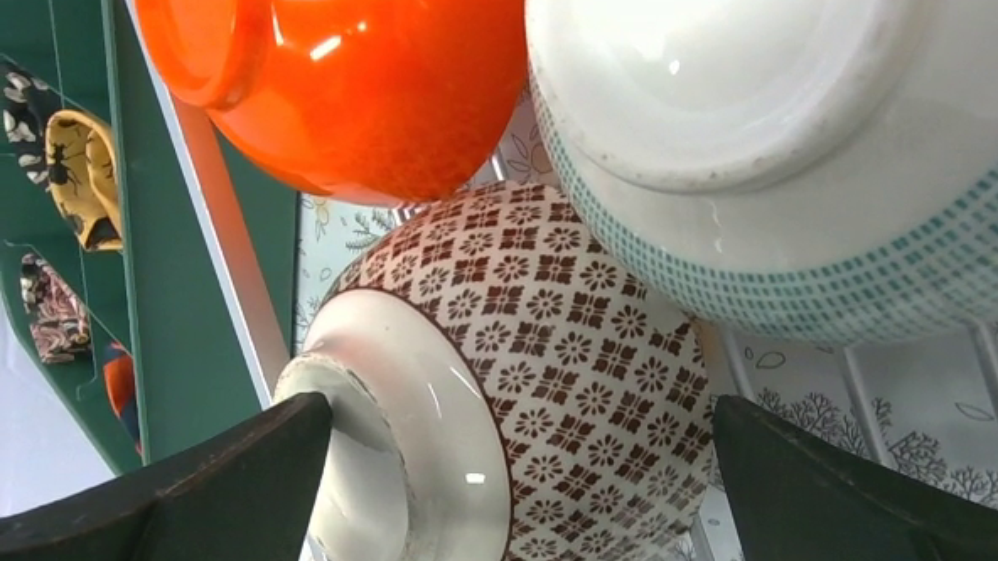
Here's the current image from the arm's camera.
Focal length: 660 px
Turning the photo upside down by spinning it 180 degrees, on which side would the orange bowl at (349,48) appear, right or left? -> right
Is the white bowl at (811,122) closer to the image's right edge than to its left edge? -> yes
